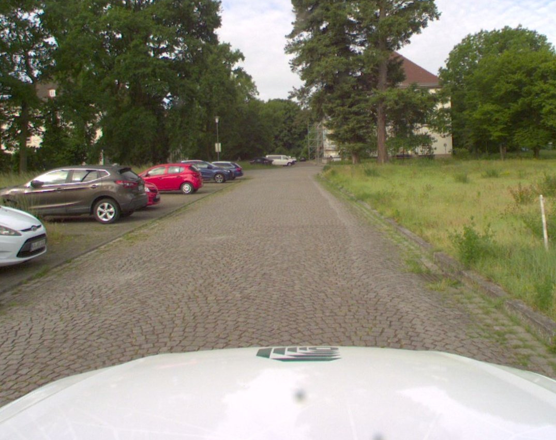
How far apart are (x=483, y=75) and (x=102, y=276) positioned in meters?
49.3

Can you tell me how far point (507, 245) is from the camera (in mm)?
6755

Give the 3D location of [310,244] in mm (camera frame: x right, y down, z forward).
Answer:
(596, 396, 9000)

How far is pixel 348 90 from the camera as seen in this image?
4367cm

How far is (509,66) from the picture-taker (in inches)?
1824

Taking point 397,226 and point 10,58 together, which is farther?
point 10,58

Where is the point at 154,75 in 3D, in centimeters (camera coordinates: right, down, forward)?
(-1311, -1524, 5239)

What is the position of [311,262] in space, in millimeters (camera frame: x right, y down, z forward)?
(505, 588, 7508)

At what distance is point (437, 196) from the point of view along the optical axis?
53.2 feet

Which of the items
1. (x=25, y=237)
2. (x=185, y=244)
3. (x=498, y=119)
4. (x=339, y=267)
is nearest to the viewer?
(x=339, y=267)

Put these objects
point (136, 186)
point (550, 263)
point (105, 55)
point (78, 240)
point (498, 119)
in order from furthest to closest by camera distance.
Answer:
point (105, 55) > point (498, 119) > point (136, 186) > point (78, 240) > point (550, 263)

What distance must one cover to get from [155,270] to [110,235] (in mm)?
4951

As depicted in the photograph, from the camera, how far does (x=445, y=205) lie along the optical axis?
513 inches

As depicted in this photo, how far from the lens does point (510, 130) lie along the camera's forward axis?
49321 mm

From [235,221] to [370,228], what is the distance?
3.53 meters

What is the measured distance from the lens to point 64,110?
40913mm

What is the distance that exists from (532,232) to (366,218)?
539 cm

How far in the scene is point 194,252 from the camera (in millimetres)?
8848

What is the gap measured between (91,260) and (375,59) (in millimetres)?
36614

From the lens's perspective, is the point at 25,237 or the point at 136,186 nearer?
the point at 25,237

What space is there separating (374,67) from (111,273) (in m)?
42.9

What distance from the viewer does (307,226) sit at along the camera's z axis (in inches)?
440

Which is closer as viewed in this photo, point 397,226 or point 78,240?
point 397,226
